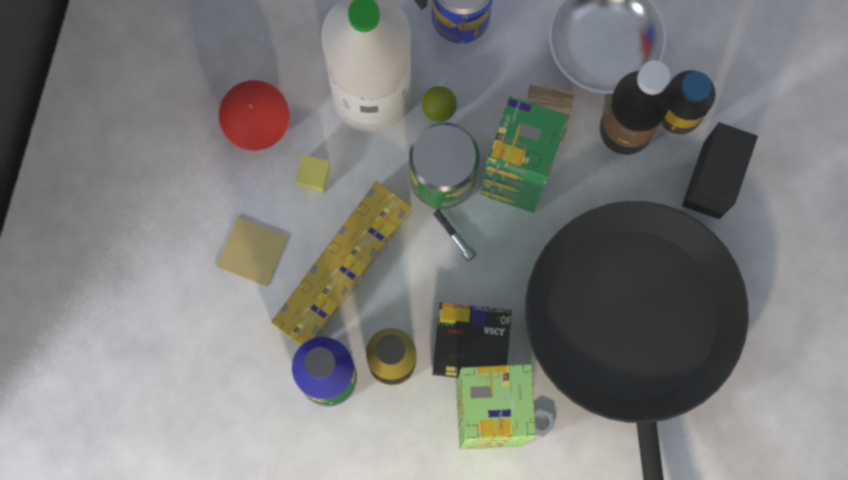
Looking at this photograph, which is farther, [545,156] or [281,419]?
[281,419]

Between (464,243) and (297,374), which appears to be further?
(464,243)

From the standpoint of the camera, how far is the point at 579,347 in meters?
1.879

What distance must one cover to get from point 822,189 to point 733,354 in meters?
0.221

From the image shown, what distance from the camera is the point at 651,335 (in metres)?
1.882

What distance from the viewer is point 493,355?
185.3 centimetres

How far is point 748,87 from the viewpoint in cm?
193.2

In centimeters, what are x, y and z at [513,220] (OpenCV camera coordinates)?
(9.9, -2.2, 190.6)

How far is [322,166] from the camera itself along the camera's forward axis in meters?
1.883

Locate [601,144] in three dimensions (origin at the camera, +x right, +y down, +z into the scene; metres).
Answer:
(0.197, -0.106, 1.920)

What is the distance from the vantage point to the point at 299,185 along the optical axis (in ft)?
6.226

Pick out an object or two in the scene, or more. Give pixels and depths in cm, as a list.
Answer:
- box (495, 406): 165.5 cm

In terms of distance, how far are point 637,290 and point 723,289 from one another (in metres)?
0.093

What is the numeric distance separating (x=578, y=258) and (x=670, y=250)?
0.334 feet

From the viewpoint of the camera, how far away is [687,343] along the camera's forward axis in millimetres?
1880

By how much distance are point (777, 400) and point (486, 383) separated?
391 mm

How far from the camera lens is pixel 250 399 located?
1.872 meters
